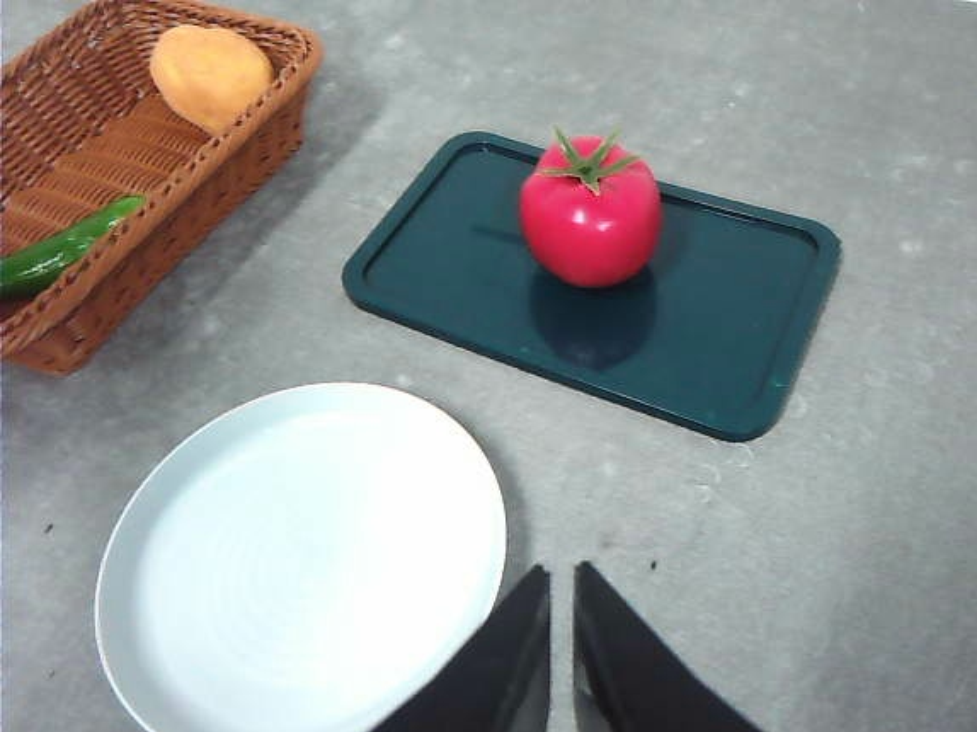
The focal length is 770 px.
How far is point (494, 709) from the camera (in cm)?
8.0
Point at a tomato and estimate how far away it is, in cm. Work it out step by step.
Pixel: (591, 211)
Endpoints: (590, 137), (590, 286)
Size in pixels = 286 − 137 = 149 px
Real size ≈ 8.2 cm
Depth = focal length × real size ÷ size in pixels = 770 × 8.2 ÷ 149 = 42.4 cm
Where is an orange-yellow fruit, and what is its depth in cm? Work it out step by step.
Pixel: (210, 77)
Endpoints: (170, 107), (241, 36)
Size in pixels = √((241 − 170)² + (107 − 36)²) = 100 px
Real size ≈ 6.4 cm
Depth = focal length × real size ÷ size in pixels = 770 × 6.4 ÷ 100 = 49.3 cm
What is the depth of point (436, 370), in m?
0.43
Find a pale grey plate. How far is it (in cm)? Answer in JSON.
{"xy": [302, 567], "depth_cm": 36.2}
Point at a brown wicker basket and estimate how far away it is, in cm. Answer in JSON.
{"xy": [102, 171], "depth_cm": 52.7}
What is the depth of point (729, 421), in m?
0.39
